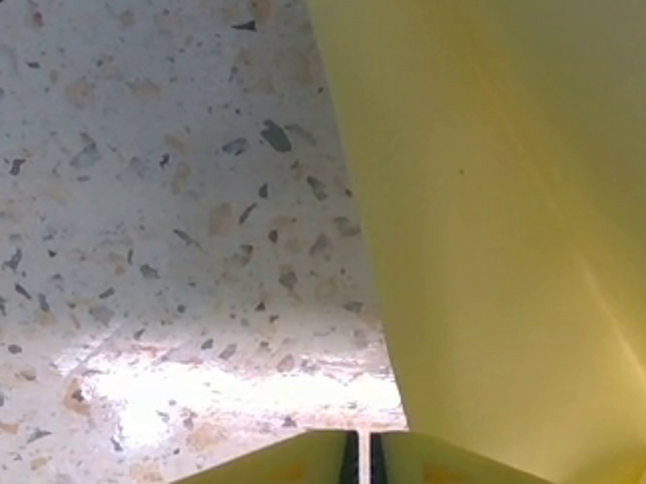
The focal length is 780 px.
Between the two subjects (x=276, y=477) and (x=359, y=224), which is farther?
(x=359, y=224)

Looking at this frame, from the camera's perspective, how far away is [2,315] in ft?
0.391

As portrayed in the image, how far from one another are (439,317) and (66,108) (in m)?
0.062

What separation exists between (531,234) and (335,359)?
0.117 ft

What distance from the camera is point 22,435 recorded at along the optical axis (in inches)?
4.95

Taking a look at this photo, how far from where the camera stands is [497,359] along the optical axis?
4.76 inches

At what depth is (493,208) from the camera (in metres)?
0.114

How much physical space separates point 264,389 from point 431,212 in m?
0.038

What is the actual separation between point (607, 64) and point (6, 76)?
8.4 centimetres

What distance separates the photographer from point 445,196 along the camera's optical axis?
11.3 centimetres

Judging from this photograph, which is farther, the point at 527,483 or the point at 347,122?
the point at 347,122

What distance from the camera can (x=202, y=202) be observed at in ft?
0.374

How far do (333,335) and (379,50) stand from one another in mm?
44

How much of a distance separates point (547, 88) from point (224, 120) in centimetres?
4.6

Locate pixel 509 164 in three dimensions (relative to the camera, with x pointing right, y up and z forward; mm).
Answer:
(27, 11, 112)

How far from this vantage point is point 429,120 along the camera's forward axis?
0.359ft

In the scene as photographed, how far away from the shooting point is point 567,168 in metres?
0.112

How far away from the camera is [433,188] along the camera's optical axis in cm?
11.2

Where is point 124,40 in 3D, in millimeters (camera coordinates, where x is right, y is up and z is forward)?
(-27, 28, 106)

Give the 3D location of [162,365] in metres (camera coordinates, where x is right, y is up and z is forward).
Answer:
(-0.025, -0.019, 0.122)

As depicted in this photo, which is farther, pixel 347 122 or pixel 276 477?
pixel 347 122
